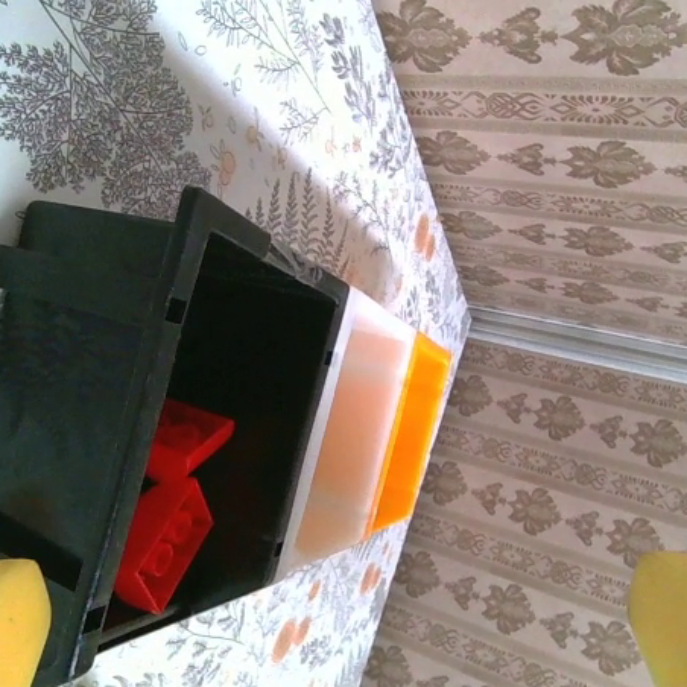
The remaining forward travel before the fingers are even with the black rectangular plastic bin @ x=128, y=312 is 3.4 inches.
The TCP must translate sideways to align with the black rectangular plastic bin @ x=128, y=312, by 2.3 inches left.
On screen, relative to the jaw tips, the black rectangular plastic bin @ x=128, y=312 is higher.
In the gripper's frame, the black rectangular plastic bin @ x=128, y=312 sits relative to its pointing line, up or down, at 0.5 inches up.
